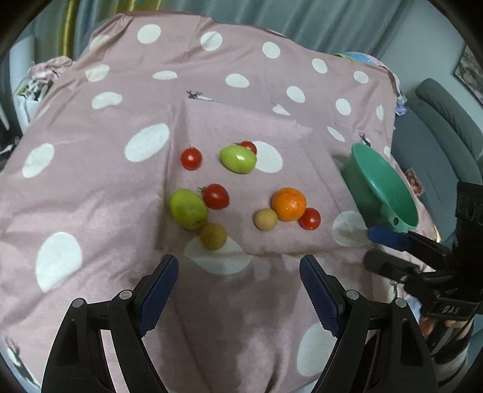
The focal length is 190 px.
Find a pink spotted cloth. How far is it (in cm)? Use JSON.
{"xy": [91, 178], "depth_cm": 17.2}
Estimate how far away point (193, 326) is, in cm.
12.6
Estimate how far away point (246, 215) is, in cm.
22.3
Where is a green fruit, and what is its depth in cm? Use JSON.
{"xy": [188, 209], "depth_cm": 17.1}
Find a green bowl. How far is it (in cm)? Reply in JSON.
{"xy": [385, 202], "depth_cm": 21.1}
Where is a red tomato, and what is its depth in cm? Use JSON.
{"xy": [309, 221], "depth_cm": 22.4}
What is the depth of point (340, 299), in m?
0.066
